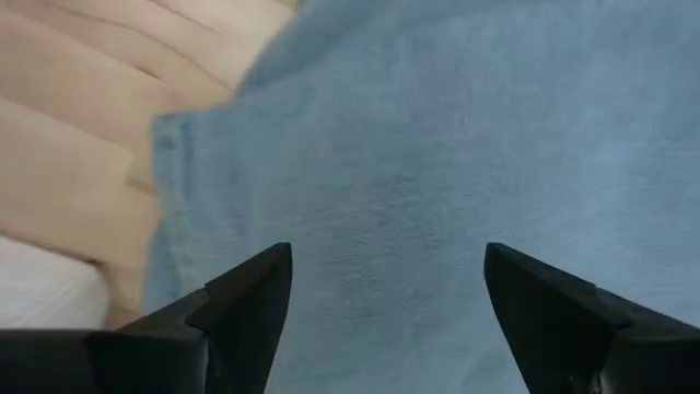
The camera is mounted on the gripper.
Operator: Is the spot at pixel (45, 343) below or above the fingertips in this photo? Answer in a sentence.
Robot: In the photo, the spot at pixel (45, 343) is below the fingertips.
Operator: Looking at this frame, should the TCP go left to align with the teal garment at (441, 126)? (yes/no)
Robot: No.
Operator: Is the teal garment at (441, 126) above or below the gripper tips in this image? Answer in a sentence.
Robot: The teal garment at (441, 126) appears above the gripper tips in the image.
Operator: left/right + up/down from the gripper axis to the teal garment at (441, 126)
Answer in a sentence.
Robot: In the gripper frame, pointing the fingers straight at the teal garment at (441, 126) calls for a shift of 4.2 cm to the right and 2.1 cm up.
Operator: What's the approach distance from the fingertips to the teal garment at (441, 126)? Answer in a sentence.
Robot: The gripper's remaining advance to be level with the teal garment at (441, 126) is 12.0 cm.
